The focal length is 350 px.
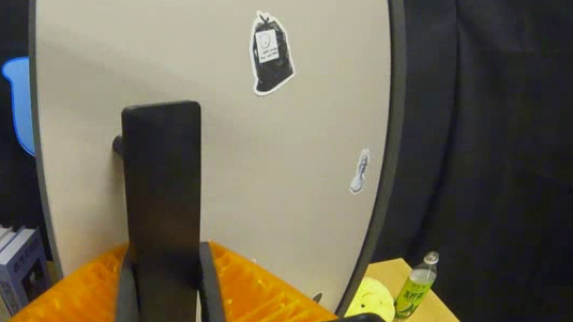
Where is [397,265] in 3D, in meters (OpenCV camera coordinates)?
(0.333, 0.344, 0.929)

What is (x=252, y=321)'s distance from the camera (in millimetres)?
93

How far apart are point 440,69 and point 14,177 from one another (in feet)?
4.26

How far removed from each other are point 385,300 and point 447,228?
573mm

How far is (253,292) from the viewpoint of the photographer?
0.11 m

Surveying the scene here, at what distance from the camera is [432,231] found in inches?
47.85

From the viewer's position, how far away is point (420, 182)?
115.9 centimetres

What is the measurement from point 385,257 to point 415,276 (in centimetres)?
60.2

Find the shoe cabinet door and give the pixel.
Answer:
[207,20]

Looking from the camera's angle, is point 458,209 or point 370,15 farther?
point 458,209

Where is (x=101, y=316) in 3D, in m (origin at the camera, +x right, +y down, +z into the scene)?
(-0.048, 0.055, 0.083)

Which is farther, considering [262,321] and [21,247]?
[21,247]

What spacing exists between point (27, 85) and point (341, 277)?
807 millimetres

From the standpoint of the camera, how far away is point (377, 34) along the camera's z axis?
33.3 centimetres

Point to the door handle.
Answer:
(163, 212)

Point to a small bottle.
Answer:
(417, 286)

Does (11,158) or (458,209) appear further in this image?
(458,209)

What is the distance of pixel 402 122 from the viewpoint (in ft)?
1.31

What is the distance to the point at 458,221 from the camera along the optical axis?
112.1 centimetres

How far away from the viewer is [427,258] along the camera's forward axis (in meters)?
0.66
